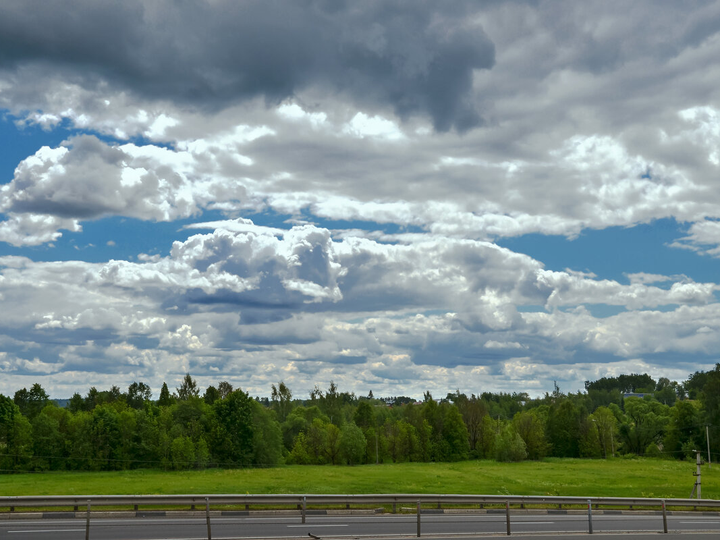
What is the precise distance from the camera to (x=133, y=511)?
2857 cm

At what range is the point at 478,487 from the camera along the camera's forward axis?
2143 inches

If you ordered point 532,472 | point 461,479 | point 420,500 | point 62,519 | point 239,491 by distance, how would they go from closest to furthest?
point 420,500
point 62,519
point 239,491
point 461,479
point 532,472

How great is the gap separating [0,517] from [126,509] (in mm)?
5482

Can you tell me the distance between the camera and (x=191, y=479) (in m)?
57.8

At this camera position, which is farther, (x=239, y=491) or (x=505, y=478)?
(x=505, y=478)

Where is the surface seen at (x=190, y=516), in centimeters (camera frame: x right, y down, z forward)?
(-737, 1073, 2823)

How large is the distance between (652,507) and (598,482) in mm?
24289

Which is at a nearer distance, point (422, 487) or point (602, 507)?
point (602, 507)

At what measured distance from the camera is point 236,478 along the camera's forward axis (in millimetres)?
57739

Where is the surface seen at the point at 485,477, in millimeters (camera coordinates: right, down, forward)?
(13072, 21682, 67492)

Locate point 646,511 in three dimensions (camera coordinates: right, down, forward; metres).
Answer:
(16.95, 14.37, 38.36)

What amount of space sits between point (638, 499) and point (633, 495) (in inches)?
1228

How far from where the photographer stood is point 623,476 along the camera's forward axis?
71.7m

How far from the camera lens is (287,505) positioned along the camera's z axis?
3275 cm

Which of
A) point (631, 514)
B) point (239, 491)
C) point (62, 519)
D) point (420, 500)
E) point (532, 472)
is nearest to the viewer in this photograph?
point (420, 500)

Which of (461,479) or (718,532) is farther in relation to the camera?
(461,479)

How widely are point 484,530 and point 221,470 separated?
2266 inches

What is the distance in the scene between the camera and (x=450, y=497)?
2312 cm

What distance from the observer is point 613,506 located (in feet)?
135

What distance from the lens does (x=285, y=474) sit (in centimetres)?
6551

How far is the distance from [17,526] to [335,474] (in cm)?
4903

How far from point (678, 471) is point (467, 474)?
28413 millimetres
